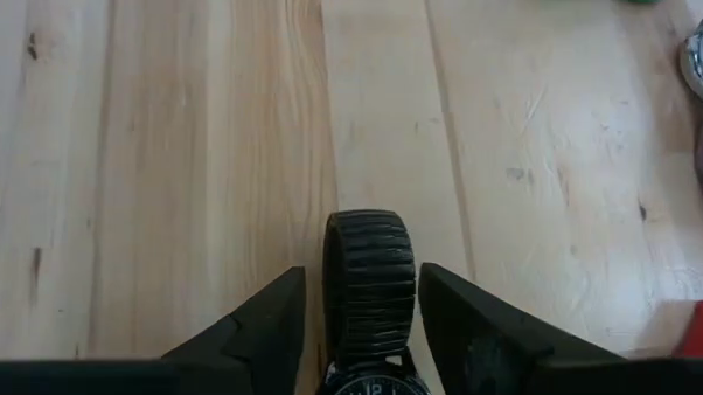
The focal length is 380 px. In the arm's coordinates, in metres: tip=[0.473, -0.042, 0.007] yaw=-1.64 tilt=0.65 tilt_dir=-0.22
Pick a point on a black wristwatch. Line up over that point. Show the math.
Black wristwatch: at (367, 281)
Where the gripper would land: (366, 280)
Error right in the picture ≈ -0.003 m
Error up in the picture ≈ -0.001 m
Picture right, in the arm's axes = (cos(yaw), sin(yaw)) = (cos(-1.64), sin(-1.64)) = (-0.069, -0.998)
Picture up, in the arm's axes = (-sin(yaw), cos(yaw)) = (0.998, -0.069)
Move = error right * picture right + error up * picture up = -0.003 * (-0.069, -0.998) + (-0.001) * (0.998, -0.069) = (-0.001, 0.003) m
Goal = tip + move = (0.473, -0.042) + (-0.001, 0.003) = (0.472, -0.039) m
Length of the move = sqrt((-0.001)^2 + 0.003^2) = 0.003 m
Lined up to begin with (within 0.02 m)? 0.003 < 0.02, so yes
